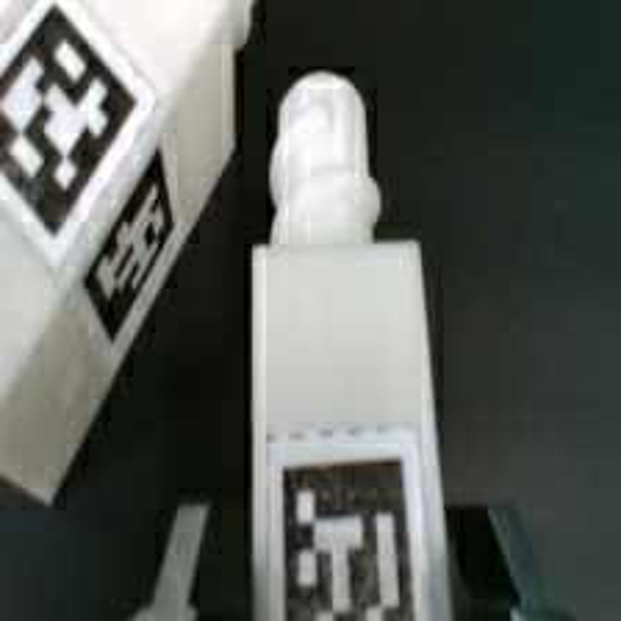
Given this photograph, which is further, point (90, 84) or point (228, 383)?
point (228, 383)

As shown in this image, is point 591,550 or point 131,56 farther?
point 591,550

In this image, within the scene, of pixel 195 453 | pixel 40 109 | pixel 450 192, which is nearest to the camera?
pixel 40 109

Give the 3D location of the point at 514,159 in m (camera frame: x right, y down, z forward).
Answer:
(0.059, -0.024, 0.129)

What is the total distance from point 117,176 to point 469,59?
104 mm

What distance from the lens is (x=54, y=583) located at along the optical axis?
87 mm

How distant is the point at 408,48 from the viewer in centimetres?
13.2

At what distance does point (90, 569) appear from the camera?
0.291ft

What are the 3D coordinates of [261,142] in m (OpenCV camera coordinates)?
(-0.014, -0.024, 0.117)

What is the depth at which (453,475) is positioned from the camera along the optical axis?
105 millimetres

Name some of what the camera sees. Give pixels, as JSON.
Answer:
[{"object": "leg", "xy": [339, 306]}]

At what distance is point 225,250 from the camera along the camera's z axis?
0.355ft

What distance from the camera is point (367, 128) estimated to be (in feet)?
0.40

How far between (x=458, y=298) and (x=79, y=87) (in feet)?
0.30

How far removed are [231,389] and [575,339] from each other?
9.2 cm

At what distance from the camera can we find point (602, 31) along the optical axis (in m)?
0.15

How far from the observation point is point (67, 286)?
2.83 inches

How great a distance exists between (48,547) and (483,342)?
0.10 m
